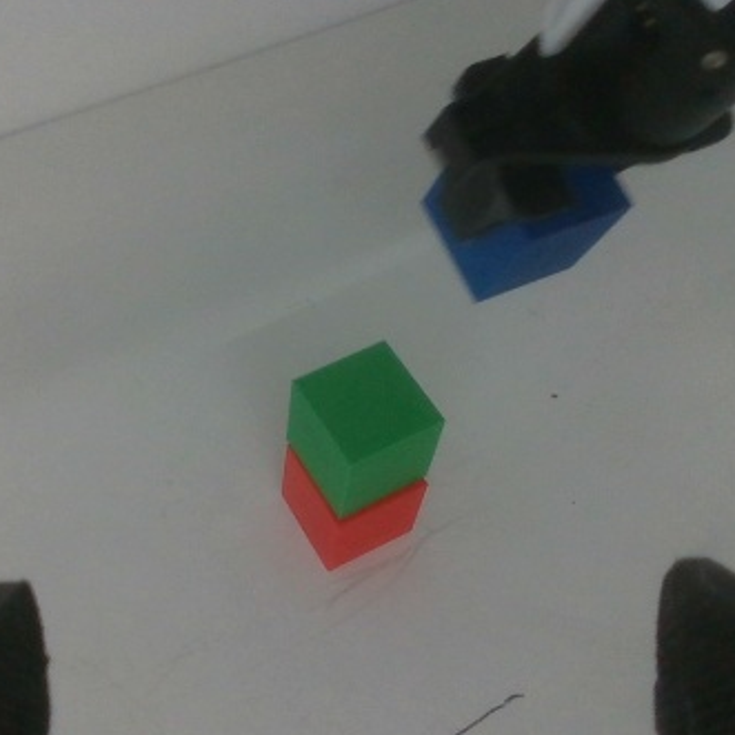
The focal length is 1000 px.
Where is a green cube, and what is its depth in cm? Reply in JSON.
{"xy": [363, 418], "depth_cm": 43.4}
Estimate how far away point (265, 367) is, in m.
0.585
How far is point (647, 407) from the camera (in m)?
0.581
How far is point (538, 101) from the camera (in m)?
0.316
